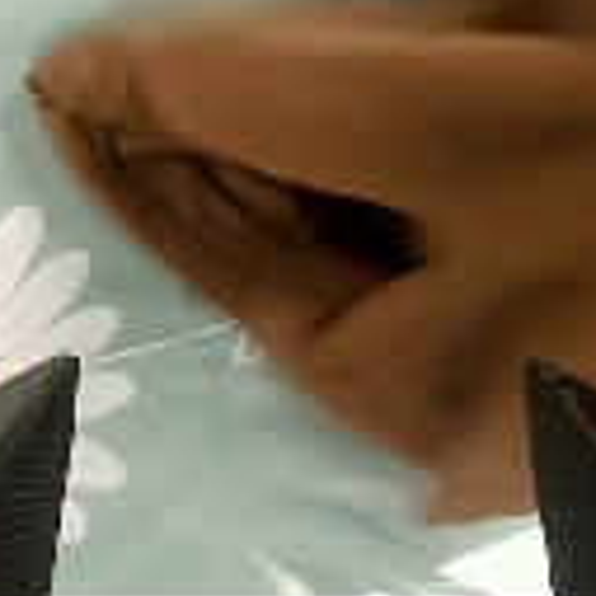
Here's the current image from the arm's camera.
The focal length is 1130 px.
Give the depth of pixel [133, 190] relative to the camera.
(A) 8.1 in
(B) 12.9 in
B
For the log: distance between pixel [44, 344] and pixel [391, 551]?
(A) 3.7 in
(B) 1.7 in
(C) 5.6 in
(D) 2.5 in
C
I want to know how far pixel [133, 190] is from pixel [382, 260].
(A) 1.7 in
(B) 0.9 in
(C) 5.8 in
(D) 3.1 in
D
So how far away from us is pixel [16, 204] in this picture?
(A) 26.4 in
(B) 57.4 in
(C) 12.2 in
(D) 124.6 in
C
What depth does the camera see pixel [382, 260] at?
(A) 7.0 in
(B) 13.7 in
B
